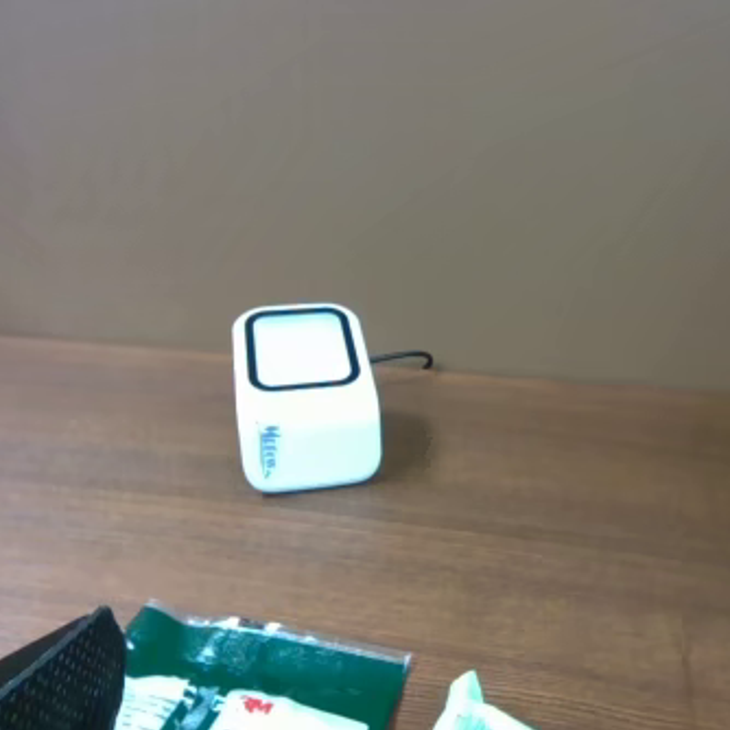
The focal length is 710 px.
[request] If a radar at the camera scanned the scene, which of the package at (261, 702) or the white box-shaped barcode scanner at (304, 381) would give the longer echo delay?
[reply] the white box-shaped barcode scanner
[request] If you convert top-origin pixel y to y-up coordinates using y' = height - y, which has the smaller y', the package at (261, 702) or the white box-shaped barcode scanner at (304, 381)?
[reply] the package
